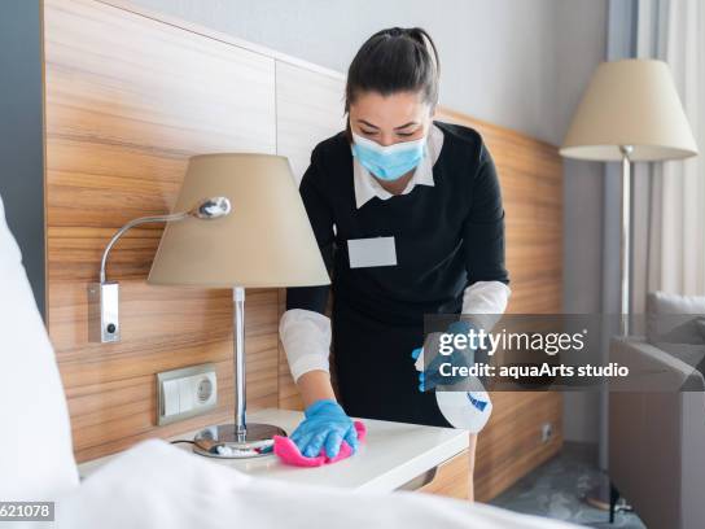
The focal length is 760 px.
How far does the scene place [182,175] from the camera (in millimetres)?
1496

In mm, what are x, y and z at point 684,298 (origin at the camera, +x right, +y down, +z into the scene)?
(1109, 115, 2535)

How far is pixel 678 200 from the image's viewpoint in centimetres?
340

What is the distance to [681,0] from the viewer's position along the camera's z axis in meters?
3.36

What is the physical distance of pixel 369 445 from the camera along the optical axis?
138 centimetres

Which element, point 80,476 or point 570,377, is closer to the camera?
point 80,476

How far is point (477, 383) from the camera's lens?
172 centimetres

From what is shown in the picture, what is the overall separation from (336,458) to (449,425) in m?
0.55

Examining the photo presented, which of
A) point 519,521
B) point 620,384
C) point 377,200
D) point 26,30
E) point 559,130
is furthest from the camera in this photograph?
point 559,130

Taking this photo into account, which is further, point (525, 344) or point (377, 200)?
point (525, 344)

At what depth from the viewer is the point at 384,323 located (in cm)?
182

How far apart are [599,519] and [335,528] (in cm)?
237

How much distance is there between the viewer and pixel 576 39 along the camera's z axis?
3.70 meters

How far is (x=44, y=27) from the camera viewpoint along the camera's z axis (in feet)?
3.94

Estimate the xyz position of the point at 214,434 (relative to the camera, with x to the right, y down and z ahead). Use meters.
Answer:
(-0.25, 0.31, 1.39)

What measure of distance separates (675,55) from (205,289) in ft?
8.85

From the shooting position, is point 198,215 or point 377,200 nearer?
point 198,215

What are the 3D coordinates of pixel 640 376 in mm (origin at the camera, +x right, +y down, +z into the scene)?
(870, 338, 2293)

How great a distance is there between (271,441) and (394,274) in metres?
0.56

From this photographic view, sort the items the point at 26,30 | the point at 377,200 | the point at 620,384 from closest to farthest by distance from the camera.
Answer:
1. the point at 26,30
2. the point at 377,200
3. the point at 620,384

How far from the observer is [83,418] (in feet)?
4.27

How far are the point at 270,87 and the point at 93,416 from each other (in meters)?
0.80

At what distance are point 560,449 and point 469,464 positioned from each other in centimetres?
215
